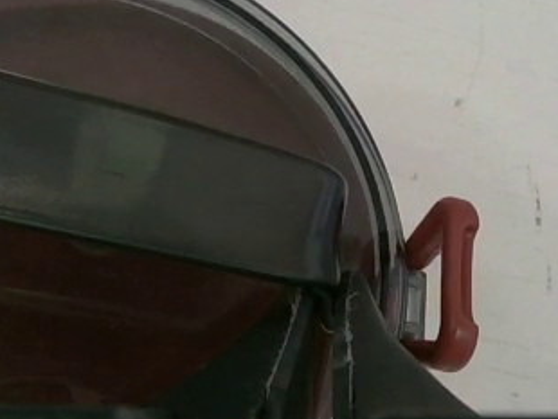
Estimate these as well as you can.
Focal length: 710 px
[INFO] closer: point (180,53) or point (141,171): point (141,171)
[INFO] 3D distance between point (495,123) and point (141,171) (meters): 0.287
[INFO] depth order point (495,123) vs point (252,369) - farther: point (495,123)
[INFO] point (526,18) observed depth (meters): 0.388
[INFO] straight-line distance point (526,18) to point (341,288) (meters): 0.312
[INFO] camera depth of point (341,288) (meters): 0.132
